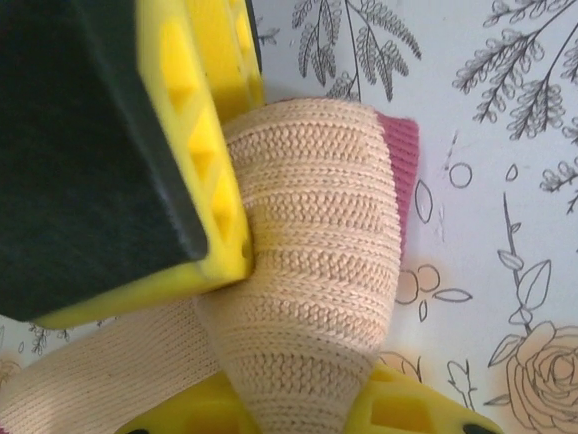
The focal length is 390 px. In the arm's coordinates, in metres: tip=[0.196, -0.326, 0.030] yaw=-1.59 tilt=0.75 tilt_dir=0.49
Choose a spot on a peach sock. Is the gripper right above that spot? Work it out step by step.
Peach sock: at (320, 230)
Where the gripper would land: (328, 374)
Offset right in the image ≈ 0.014 m (measured in the arm's xy plane; from this camera angle, the point appears left of the landing spot)
Offset up in the image ≈ 0.031 m
Image right, in the arm's axes = (cos(yaw), sin(yaw)) = (cos(-1.59), sin(-1.59)) = (-0.019, -1.000)
Image up, in the arm's axes = (-sin(yaw), cos(yaw)) = (1.000, -0.019)
Move = offset right × image right + offset up × image up = 0.014 × (-0.019, -1.000) + 0.031 × (1.000, -0.019) = (0.031, -0.015) m
New position = tip + move = (0.196, -0.326) + (0.031, -0.015) = (0.227, -0.341) m
Distance to move = √(0.031² + (-0.015)²) = 0.034 m
Lined up (within 0.02 m)? 0.034 ≥ 0.02, so no
